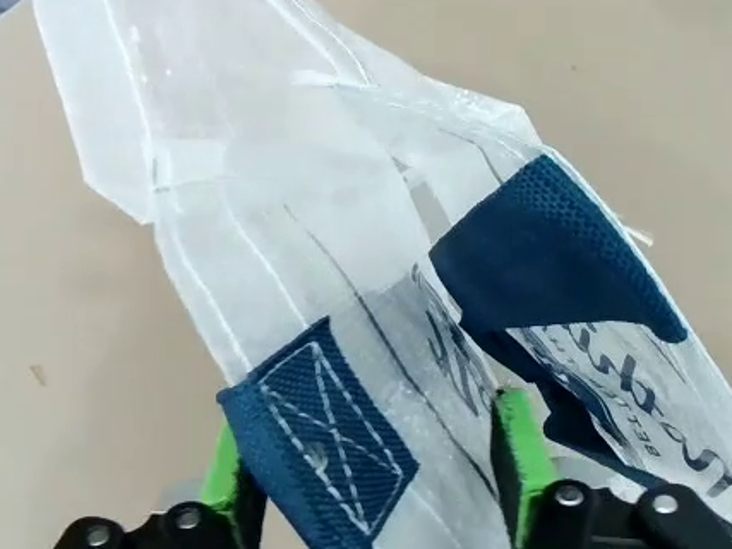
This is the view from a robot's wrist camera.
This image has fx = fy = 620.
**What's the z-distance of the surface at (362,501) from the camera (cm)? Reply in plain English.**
It's 11.6 centimetres away.

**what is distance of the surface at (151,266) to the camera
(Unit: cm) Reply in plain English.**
The depth is 31.9 centimetres.

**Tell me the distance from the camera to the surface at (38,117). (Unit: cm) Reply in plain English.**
Roughly 30.7 centimetres.

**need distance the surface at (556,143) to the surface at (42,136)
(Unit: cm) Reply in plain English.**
It comes to 29.1 centimetres.

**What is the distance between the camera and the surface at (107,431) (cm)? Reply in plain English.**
Roughly 32.0 centimetres from the viewpoint.

